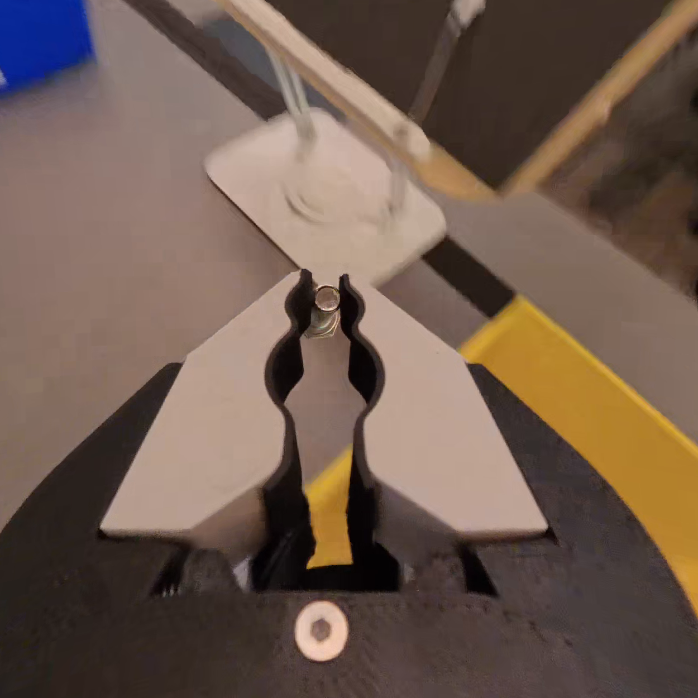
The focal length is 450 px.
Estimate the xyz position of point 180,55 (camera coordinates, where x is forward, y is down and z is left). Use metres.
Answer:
(0.528, -0.366, 0.211)

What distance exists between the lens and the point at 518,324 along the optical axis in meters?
0.335

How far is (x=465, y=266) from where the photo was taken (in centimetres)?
46.4

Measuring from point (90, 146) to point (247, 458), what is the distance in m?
0.510

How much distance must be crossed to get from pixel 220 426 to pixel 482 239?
456mm

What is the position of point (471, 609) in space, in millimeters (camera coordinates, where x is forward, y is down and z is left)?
(54, 30, -14)

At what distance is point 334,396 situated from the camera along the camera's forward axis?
1.257ft

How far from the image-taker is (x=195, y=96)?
0.504 m

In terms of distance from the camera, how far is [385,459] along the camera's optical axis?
0.076 meters

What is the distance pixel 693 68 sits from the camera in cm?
202.5

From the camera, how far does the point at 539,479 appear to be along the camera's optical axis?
74mm

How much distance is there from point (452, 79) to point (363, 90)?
0.055 metres

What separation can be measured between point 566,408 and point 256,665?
1.141 ft

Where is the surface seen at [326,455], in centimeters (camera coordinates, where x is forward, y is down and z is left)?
(36.2, 8.3, 1.9)

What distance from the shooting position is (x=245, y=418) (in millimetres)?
81

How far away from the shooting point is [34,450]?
326 millimetres
